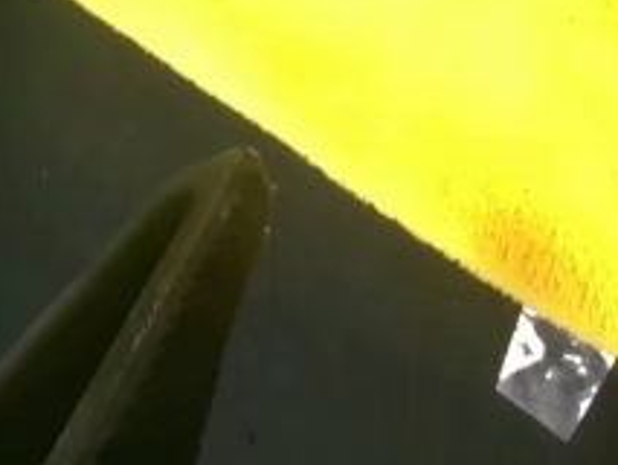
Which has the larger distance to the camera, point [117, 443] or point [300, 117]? Point [300, 117] is further.
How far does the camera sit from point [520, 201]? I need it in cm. The camera is 16.4 cm from point [520, 201].
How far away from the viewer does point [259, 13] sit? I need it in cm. Maybe 19.2 cm.
